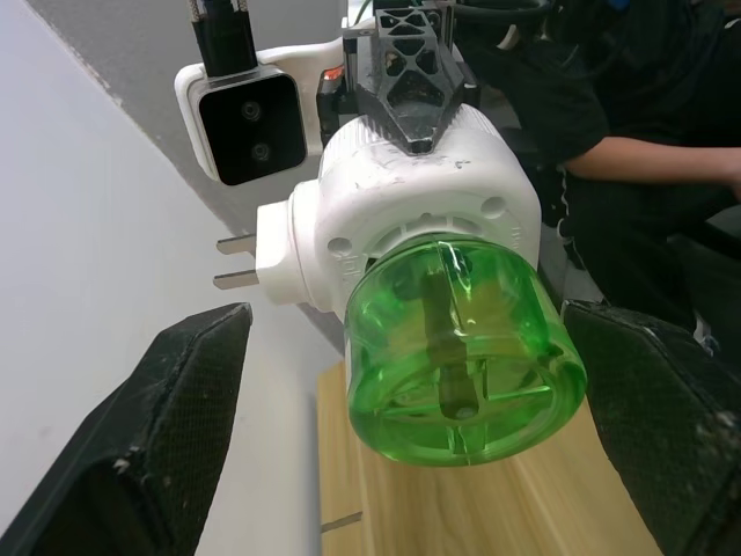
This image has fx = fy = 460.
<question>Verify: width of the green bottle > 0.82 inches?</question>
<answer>Yes.</answer>
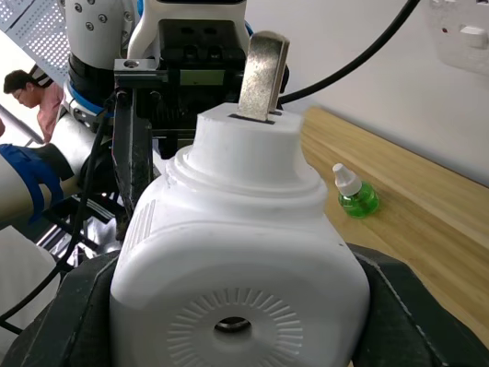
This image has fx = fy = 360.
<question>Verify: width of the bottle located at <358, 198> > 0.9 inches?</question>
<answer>Yes.</answer>
